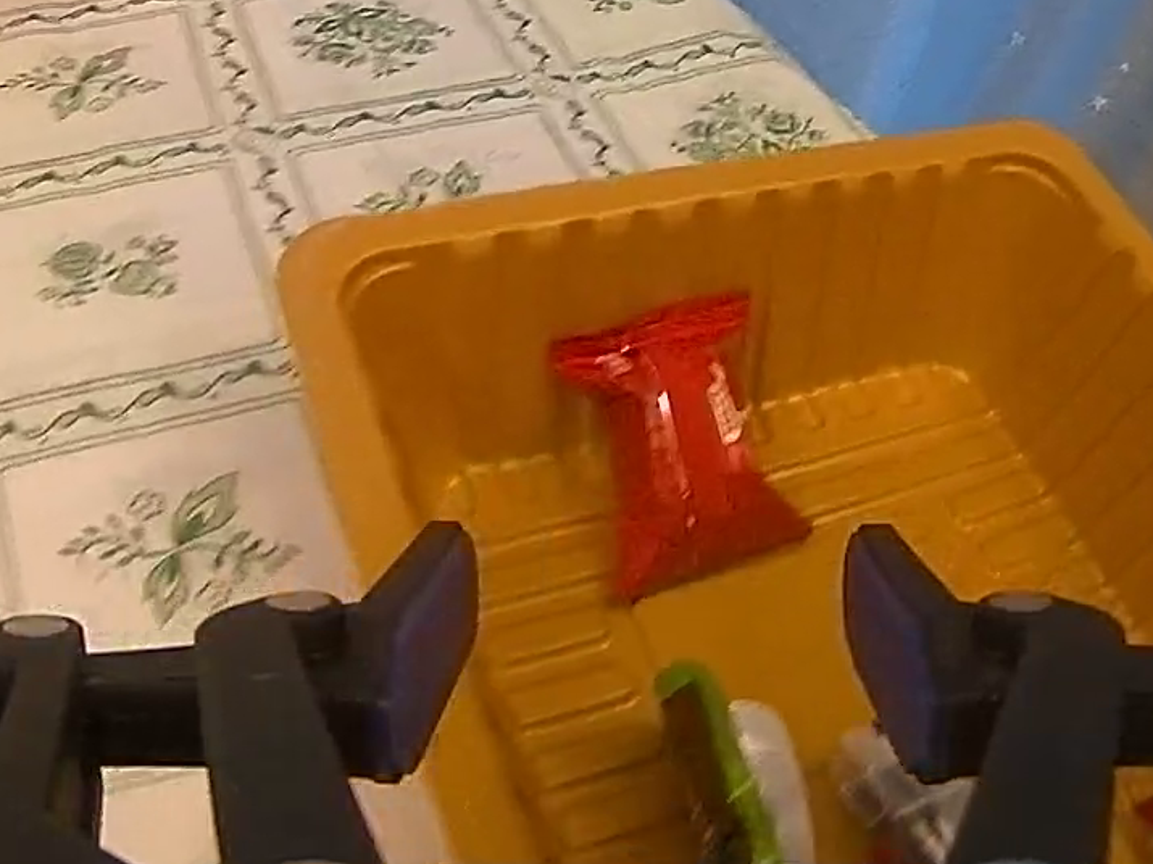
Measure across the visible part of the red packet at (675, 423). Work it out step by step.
Actual size ≈ 6.2 cm
Edge pixels: (645, 316), (716, 567)
Size in the image = √((716 - 645)² + (567 - 316)²) = 261 px
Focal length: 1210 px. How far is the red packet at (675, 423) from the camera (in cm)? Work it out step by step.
Depth = focal length · actual size / size in the image = 1210 · 6.2 / 261 = 28.7 cm
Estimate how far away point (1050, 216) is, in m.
0.321
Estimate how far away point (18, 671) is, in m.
0.082
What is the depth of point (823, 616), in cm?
28.3
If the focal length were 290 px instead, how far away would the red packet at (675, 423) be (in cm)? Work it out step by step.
Depth = focal length · actual size / size in the image = 290 · 6.2 / 261 = 6.9 cm
